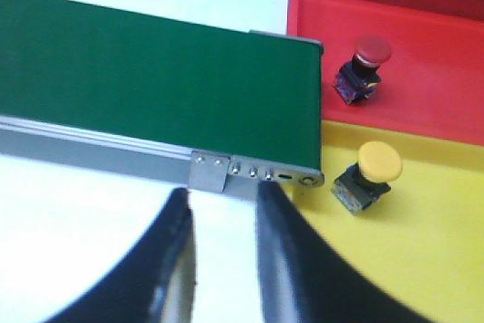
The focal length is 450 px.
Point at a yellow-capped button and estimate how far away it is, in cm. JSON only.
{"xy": [365, 172], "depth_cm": 37.5}
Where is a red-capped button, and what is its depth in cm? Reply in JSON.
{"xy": [362, 67], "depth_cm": 46.4}
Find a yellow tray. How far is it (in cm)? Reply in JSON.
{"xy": [442, 253], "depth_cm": 41.3}
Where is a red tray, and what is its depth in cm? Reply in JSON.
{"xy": [442, 61], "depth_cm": 56.2}
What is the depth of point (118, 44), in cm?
43.2
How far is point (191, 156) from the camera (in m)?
0.379
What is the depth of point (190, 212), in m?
0.099
